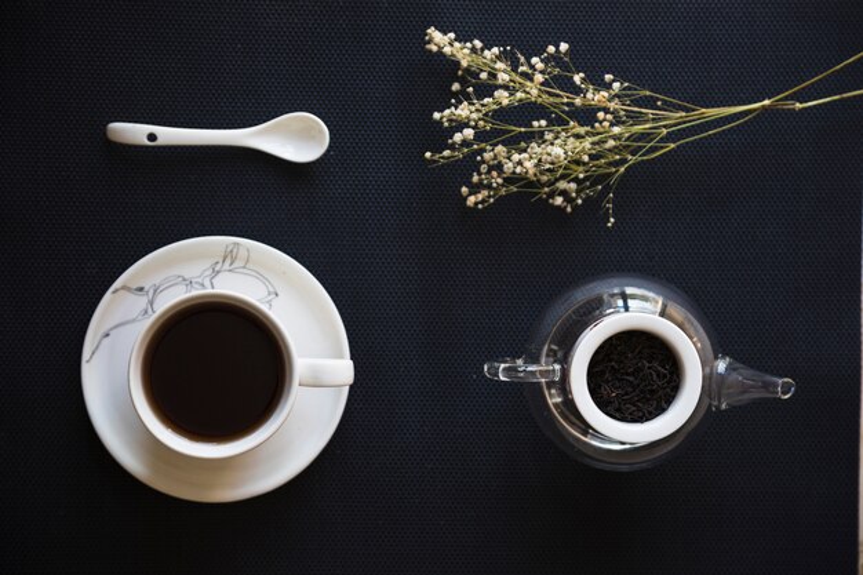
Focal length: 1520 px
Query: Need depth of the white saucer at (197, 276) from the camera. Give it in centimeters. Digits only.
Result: 82.3
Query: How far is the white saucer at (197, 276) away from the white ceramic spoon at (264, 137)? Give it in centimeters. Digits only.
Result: 8.8
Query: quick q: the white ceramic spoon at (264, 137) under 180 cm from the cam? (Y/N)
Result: Y
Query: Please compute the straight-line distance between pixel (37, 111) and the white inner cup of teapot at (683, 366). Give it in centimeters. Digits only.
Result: 38.1
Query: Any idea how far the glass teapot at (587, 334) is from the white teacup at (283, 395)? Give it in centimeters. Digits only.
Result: 16.1
